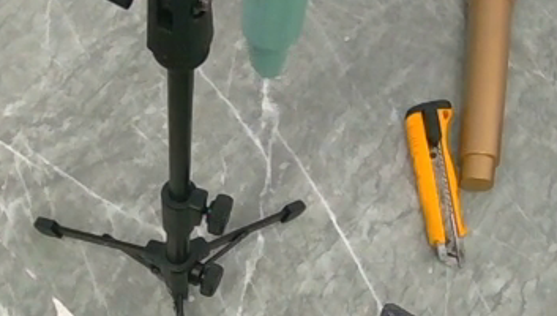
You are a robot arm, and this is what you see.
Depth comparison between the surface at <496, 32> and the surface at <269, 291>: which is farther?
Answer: I think the surface at <496, 32>.
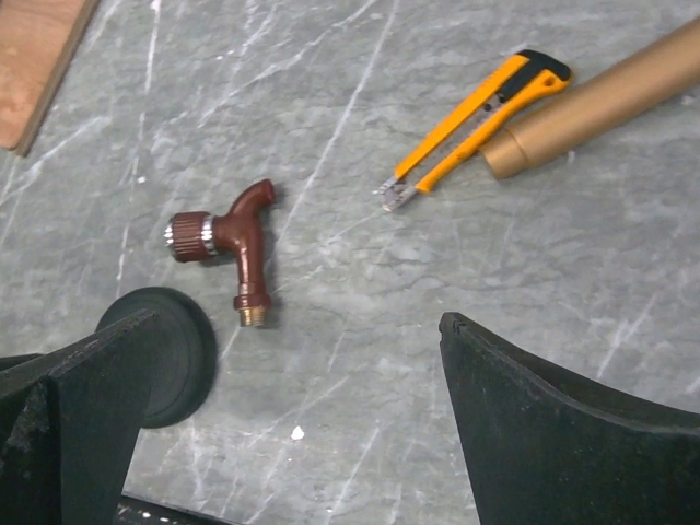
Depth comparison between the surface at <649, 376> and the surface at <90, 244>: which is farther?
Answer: I think the surface at <90, 244>.
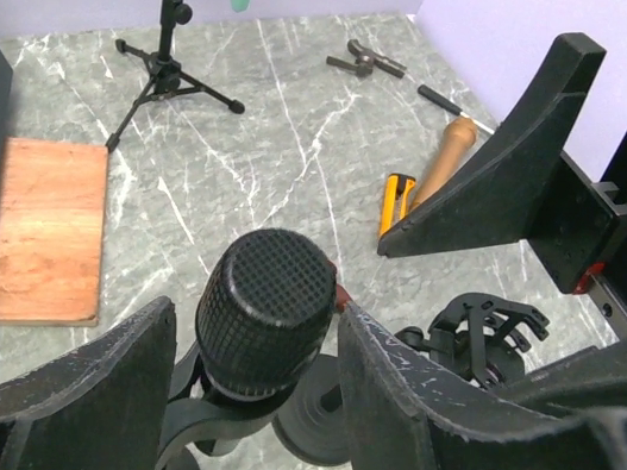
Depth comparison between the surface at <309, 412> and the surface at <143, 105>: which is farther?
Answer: I think the surface at <143, 105>.
